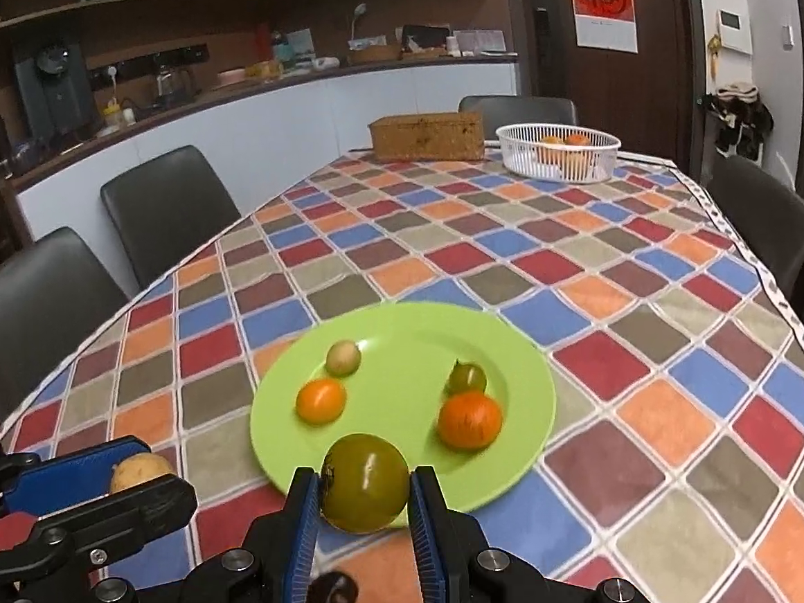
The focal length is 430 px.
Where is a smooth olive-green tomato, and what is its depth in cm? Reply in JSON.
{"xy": [365, 491], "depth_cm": 10.8}
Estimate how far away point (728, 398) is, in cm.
25.7
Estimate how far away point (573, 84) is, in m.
1.672
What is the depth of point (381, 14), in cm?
162.8
